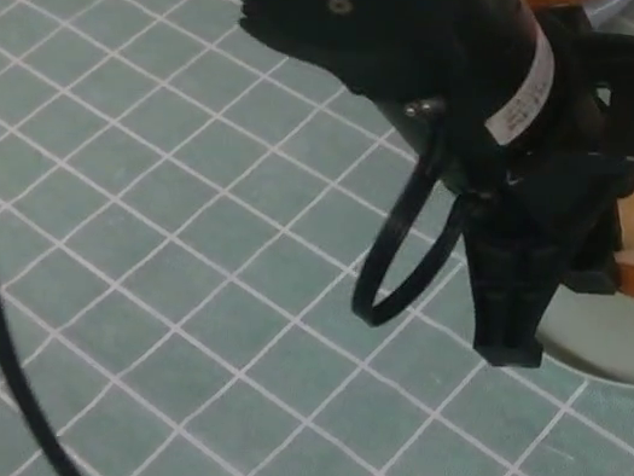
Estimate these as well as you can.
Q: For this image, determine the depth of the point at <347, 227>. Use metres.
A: About 0.600 metres.
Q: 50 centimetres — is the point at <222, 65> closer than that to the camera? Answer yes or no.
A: No.
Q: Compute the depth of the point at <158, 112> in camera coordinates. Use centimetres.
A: About 68.7 centimetres.
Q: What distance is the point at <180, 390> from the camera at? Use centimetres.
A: About 55.8 centimetres.
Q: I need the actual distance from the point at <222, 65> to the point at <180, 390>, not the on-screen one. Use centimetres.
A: About 23.0 centimetres.
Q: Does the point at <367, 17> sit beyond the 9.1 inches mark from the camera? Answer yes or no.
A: Yes.
